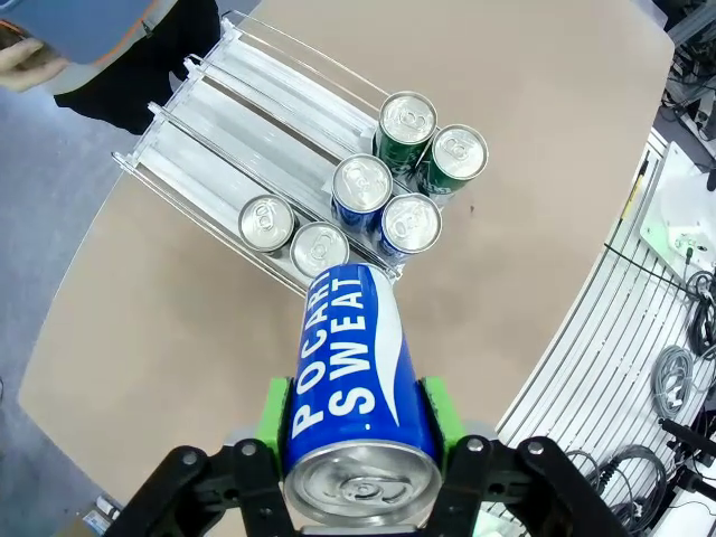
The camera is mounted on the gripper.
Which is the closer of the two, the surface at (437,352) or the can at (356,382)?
the can at (356,382)
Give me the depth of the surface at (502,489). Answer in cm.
~9.9 centimeters
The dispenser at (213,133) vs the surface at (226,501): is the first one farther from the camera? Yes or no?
yes
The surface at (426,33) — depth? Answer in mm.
~486 millimeters
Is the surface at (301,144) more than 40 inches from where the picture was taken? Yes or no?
no
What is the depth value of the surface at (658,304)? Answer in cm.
~62.9 centimeters
